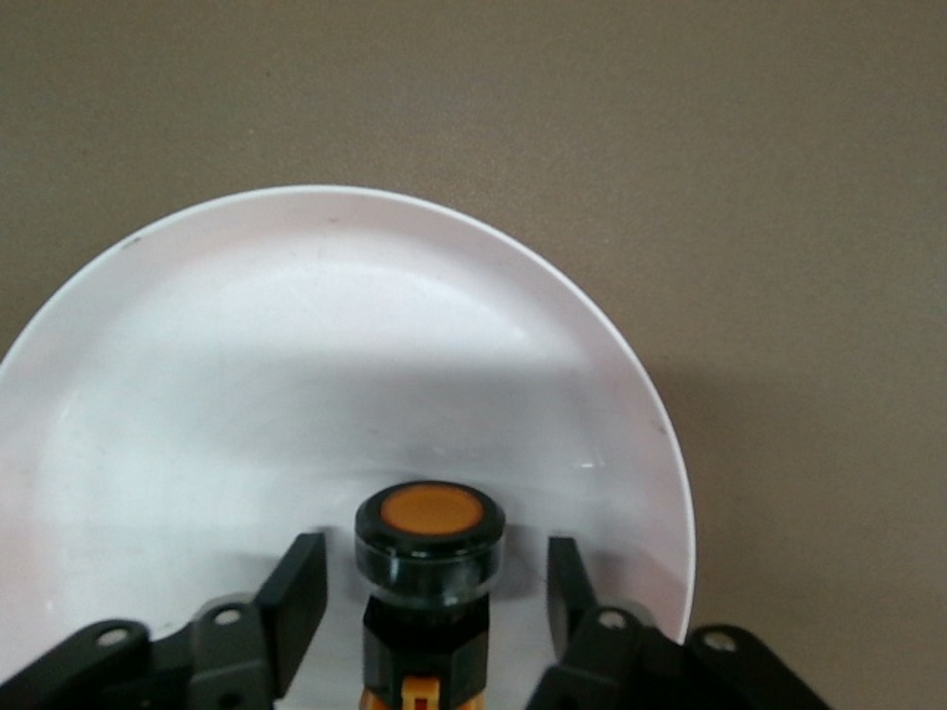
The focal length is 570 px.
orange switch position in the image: (431,540)
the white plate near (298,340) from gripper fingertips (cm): 7
